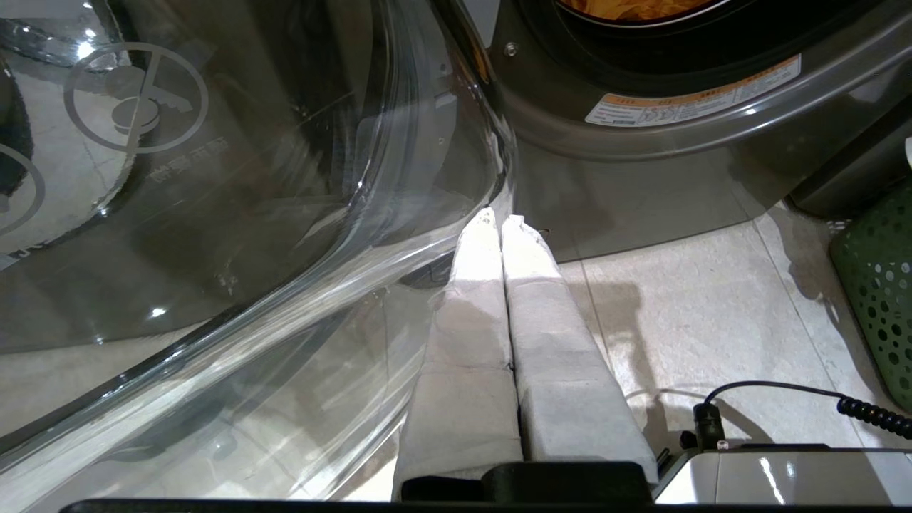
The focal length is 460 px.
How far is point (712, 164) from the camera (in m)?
0.613
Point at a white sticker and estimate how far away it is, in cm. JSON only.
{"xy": [622, 111], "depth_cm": 52.3}
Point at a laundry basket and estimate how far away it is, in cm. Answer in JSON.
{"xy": [872, 248], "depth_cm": 73.1}
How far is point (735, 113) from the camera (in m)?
0.552
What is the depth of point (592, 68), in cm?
45.4
